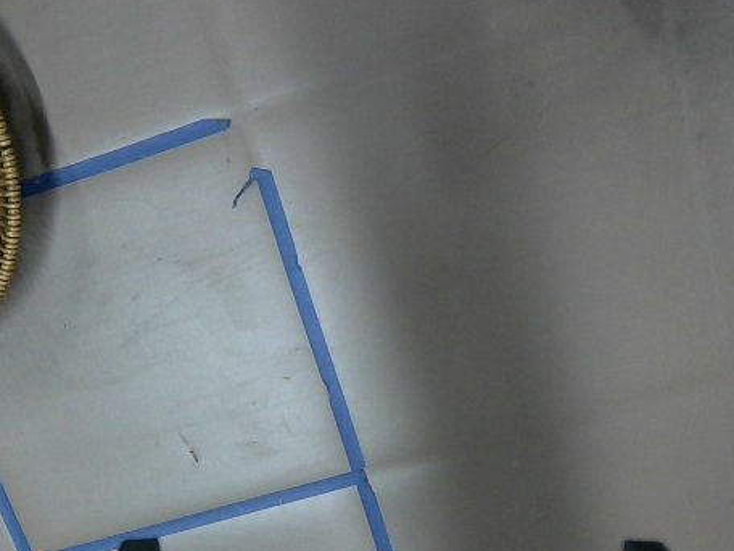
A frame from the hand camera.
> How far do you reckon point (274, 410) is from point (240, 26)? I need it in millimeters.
230 millimeters or so.
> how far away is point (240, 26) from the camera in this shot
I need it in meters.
About 0.423 meters from the camera.
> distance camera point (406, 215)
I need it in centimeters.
44.5 centimeters.
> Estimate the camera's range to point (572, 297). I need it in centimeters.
Close to 45.6 centimeters.
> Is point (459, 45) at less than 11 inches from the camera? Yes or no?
no
